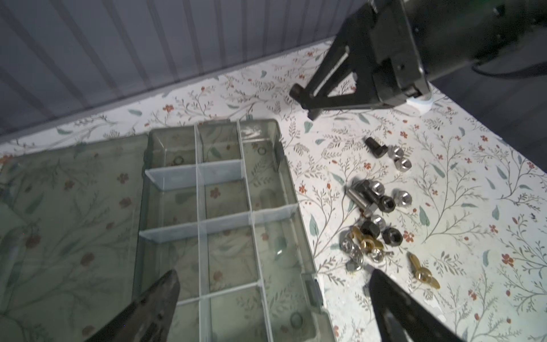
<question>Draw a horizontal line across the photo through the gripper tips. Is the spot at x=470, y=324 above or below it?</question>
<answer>below</answer>
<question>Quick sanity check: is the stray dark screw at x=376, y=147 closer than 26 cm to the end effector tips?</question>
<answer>no</answer>
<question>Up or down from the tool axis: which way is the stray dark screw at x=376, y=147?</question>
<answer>down</answer>
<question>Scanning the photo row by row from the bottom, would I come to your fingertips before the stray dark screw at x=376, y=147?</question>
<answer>yes</answer>
